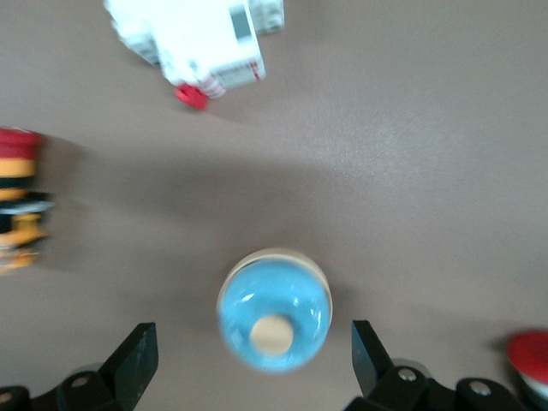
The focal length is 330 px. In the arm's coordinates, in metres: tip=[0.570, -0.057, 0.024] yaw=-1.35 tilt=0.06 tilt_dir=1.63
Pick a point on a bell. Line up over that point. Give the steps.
Bell: at (274, 311)
Spot straight below the gripper: (254, 327)
Offset right in the image ~ 0.011 m
Offset up in the image ~ 0.011 m
Image right, in the arm's axes = (cos(yaw), sin(yaw)) = (cos(-1.35), sin(-1.35)) = (0.219, -0.976)
Image up, in the arm's axes = (-sin(yaw), cos(yaw)) = (0.976, 0.219)
Move = offset right * image right + offset up * image up = 0.011 * (0.219, -0.976) + 0.011 * (0.976, 0.219) = (0.013, -0.008) m
Target = tip + move = (0.570, -0.057) + (0.013, -0.008) = (0.583, -0.065) m
Distance to move = sqrt(0.013**2 + (-0.008)**2) = 0.015 m
Lined up before moving (within 0.02 m)? 0.015 < 0.02, so yes
